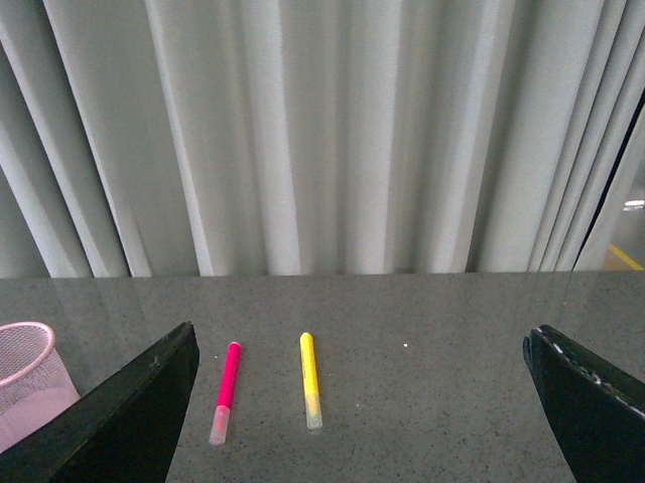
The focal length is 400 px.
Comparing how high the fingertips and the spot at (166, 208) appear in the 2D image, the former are lower.
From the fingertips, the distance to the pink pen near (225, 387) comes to 38.4 centimetres.
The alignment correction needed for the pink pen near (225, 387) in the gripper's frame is 11.7 centimetres left and 28.7 centimetres down.
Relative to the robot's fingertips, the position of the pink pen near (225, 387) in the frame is lower.
